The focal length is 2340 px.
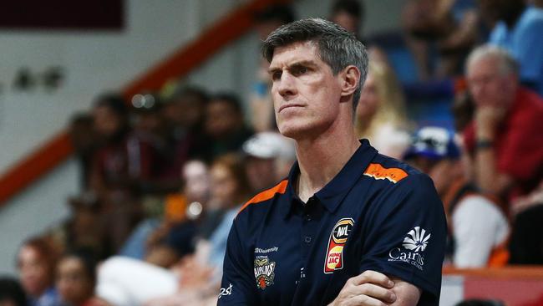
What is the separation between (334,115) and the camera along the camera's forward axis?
6816mm

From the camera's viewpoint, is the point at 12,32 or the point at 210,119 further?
the point at 12,32

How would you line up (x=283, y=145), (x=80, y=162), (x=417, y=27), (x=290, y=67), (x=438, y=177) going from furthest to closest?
(x=80, y=162), (x=417, y=27), (x=283, y=145), (x=438, y=177), (x=290, y=67)

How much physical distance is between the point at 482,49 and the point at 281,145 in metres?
2.25

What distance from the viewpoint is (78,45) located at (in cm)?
2448

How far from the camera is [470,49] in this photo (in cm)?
1816

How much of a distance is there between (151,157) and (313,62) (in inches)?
581

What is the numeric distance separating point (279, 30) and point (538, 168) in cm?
612

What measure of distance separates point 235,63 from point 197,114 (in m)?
3.93

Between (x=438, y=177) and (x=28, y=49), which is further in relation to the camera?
(x=28, y=49)

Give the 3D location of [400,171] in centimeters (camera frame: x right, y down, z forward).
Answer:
(37, 5, 671)

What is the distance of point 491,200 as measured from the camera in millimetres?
11766

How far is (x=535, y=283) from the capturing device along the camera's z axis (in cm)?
940

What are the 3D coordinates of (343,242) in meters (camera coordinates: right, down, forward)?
(0.20, 0.25, 6.57)

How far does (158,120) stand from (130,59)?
10.3 feet

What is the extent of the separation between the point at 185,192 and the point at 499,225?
7877mm

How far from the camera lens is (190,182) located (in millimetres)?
17344

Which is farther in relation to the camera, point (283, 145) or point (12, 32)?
point (12, 32)

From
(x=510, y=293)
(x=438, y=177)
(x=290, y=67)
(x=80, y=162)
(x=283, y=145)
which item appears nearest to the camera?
(x=290, y=67)

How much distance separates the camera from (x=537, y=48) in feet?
46.9

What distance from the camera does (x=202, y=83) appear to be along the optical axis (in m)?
24.4

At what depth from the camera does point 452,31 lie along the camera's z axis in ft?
61.2

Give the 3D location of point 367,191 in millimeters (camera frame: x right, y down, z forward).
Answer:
(277, 109, 6727)
